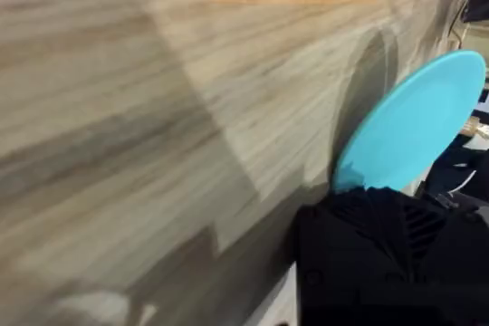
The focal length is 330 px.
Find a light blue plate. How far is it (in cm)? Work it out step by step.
Pixel: (409, 128)
Edges: (350, 187), (481, 57)
Apparent span = √((481 - 350)² + (187 - 57)²) = 185 px
Actual span ≈ 9.9 cm
Distance = focal length × actual span / apparent span = 330 × 9.9 / 185 = 17.7 cm
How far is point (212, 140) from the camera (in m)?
0.084
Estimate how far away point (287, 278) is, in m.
0.174
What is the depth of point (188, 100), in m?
0.072
